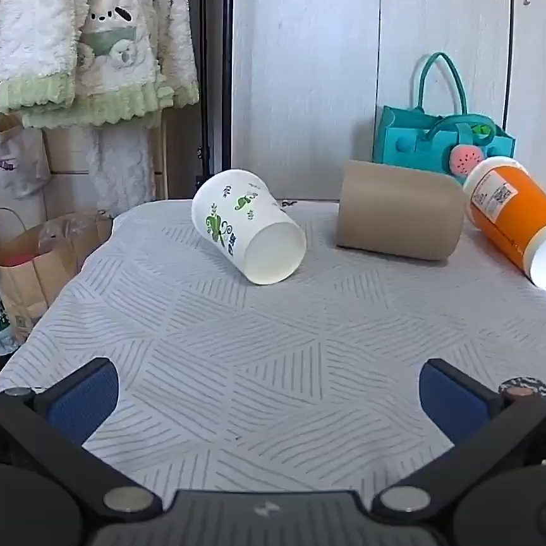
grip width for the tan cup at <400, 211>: 2.9 in.
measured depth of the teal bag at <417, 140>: 34.2 in.
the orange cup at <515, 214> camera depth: 14.4 in.
